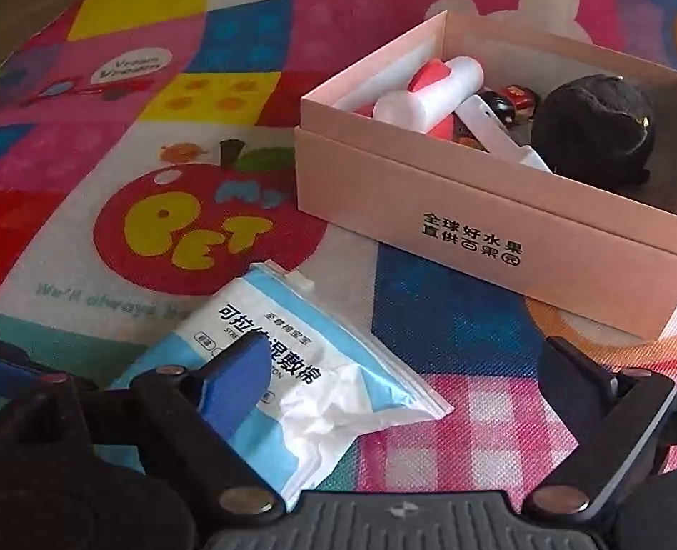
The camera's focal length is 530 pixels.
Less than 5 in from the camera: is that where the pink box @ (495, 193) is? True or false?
False.
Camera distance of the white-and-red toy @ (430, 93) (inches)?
About 10 in.
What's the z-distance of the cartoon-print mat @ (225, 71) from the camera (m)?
About 0.45 m.
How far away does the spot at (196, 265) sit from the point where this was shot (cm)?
About 26 cm.
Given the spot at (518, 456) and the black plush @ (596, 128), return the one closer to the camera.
The spot at (518, 456).
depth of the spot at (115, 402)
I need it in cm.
About 9 cm.
